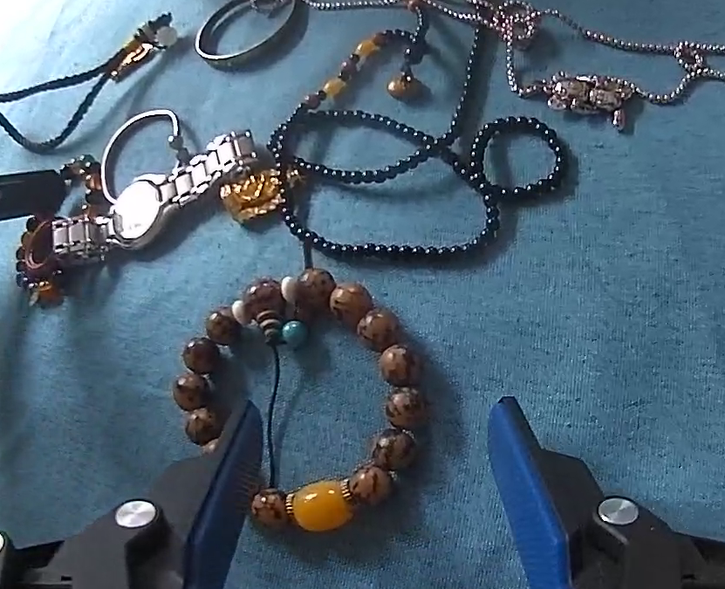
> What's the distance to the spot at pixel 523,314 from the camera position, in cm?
14.0 cm
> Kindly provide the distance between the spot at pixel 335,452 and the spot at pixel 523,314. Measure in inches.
2.5 in
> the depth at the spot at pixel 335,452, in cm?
14.5 cm
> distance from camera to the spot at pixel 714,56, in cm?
14.3 cm
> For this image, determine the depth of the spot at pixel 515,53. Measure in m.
0.169 m
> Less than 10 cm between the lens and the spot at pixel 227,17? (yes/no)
no
